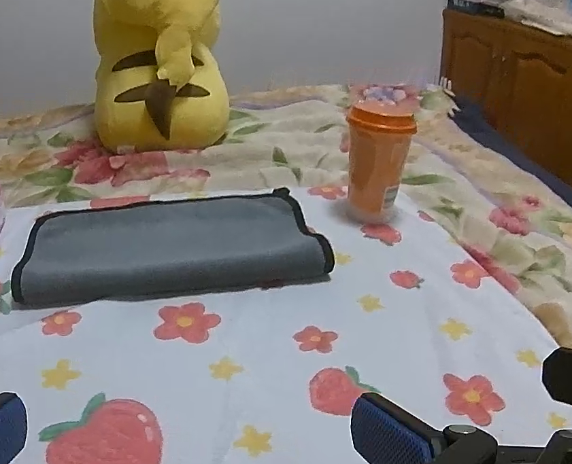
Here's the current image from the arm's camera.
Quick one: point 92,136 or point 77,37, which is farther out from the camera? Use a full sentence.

Between point 77,37 and point 92,136, the one lying at greater depth is point 77,37.

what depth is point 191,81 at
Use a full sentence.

From where the picture was taken, point 191,81 is about 810 mm away.

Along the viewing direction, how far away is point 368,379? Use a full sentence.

Relative to the camera, point 368,379 sits at a depth of 371 mm.

